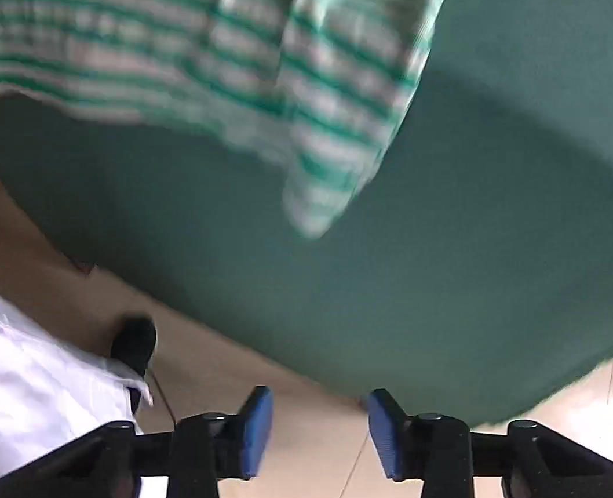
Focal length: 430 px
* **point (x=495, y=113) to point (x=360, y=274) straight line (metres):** 0.18
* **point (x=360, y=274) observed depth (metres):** 0.33
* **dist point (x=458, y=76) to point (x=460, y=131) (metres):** 0.03
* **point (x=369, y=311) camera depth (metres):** 0.37
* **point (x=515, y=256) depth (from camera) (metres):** 0.24
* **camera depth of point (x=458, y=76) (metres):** 0.18
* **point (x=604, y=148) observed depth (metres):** 0.18
